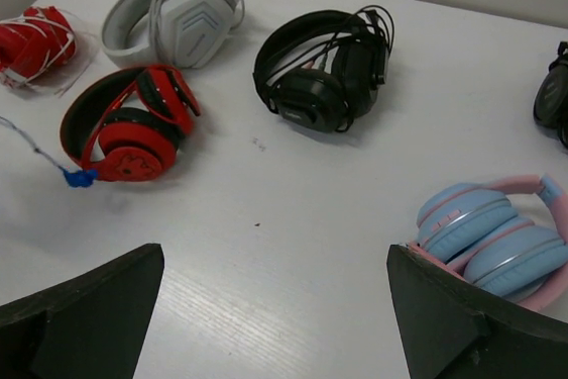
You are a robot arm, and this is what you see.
[request] Interpolating halfway from the red-and-black headphones at x=128, y=130 toward the pale blue-and-pink headphones at x=491, y=242, is the new point to the left or right of where you started?
[reply] Right.
[request] Would a gripper moving from the pale blue-and-pink headphones at x=491, y=242 to the red-and-black headphones at x=128, y=130 need to go rightward in the frame?
[reply] No.
